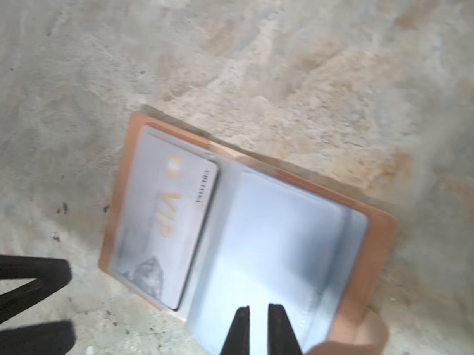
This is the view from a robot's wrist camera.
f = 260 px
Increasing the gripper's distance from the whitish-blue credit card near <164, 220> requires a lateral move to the right.
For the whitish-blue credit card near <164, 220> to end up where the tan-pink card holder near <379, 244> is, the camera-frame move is 111mm right, 3mm down and 42mm back.
